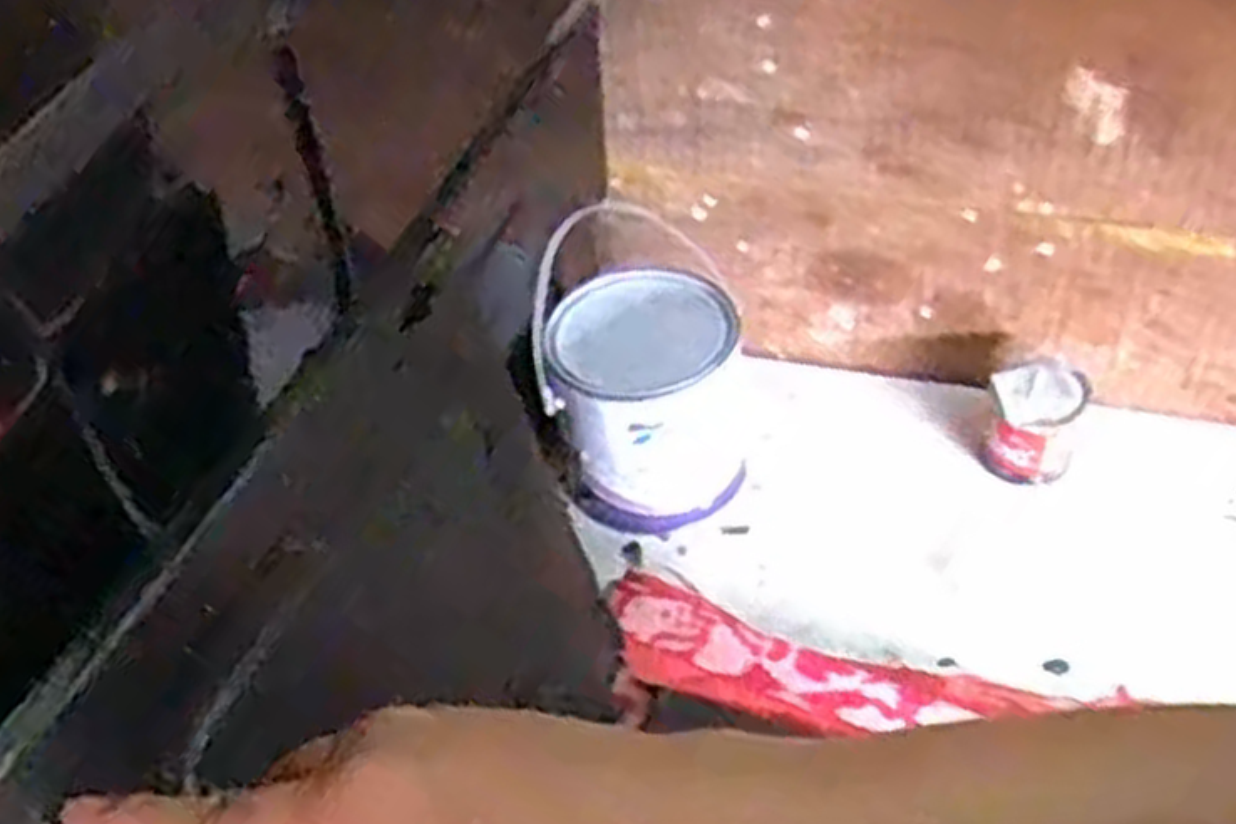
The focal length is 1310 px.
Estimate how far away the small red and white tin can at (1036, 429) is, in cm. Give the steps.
Edges: (1036, 358), (1036, 486)
Physical size: about 9.9 cm
Size in the image = 486 - 358 = 128 px
Distance from the camera = focal length * physical size / size in the image = 1310 * 9.9 / 128 = 101.3 cm
